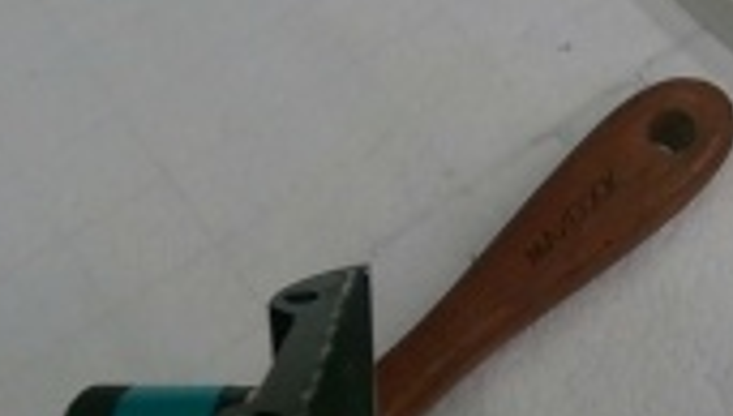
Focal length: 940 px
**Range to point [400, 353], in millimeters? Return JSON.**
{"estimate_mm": 168}

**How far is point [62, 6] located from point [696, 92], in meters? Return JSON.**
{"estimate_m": 0.140}

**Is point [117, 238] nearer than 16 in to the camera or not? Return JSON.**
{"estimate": true}

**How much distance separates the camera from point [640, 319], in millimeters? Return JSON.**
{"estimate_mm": 174}

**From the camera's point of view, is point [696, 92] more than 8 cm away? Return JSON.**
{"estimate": true}

